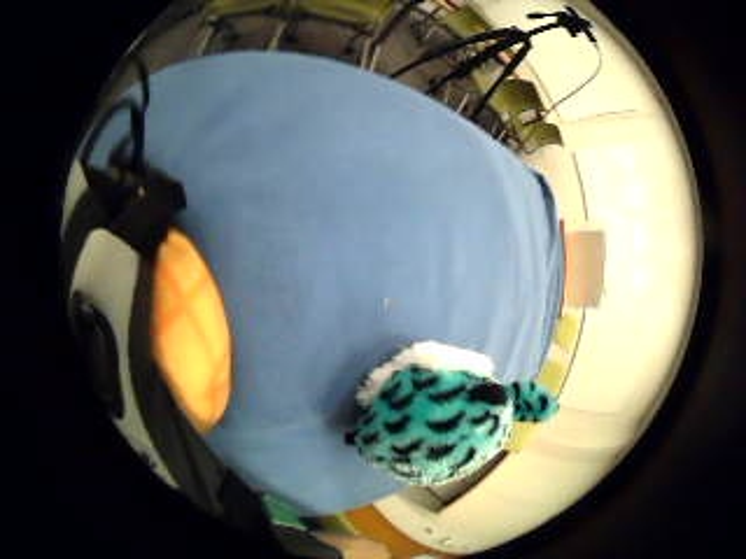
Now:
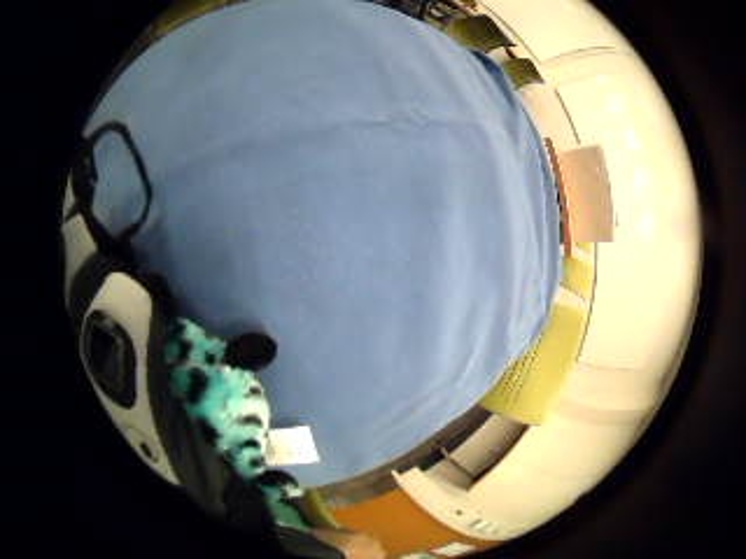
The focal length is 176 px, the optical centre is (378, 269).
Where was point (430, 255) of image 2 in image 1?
[502, 367]
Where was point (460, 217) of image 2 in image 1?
[515, 347]
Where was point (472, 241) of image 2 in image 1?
[515, 355]
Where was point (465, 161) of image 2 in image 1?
[524, 317]
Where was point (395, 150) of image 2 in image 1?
[507, 329]
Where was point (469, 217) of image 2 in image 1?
[517, 345]
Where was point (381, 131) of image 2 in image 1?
[507, 321]
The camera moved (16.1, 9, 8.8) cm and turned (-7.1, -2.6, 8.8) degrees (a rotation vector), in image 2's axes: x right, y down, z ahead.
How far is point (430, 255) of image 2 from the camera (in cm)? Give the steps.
Same point in image 1: (502, 367)
Lens distortion: too large to triangulate
Depth: about 10.0 cm
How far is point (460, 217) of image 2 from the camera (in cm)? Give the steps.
Same point in image 1: (515, 347)
Lens distortion: too large to triangulate
Depth: about 10.7 cm
